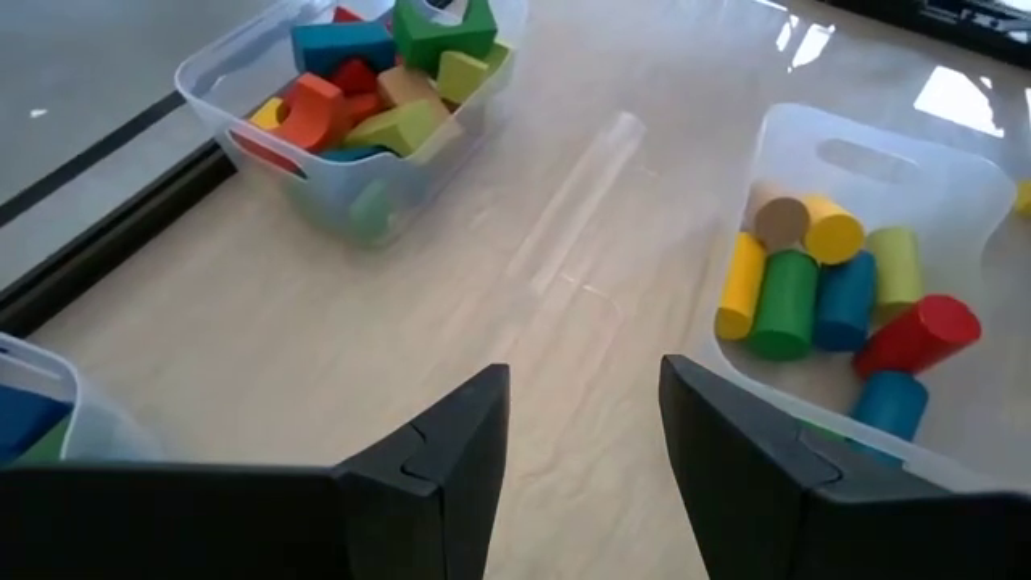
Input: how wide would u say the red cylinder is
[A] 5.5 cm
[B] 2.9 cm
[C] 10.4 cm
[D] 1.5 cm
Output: B
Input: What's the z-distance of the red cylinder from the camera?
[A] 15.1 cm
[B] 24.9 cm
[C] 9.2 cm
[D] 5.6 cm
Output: B
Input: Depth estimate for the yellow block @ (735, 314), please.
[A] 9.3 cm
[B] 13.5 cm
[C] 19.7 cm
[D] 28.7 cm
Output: D
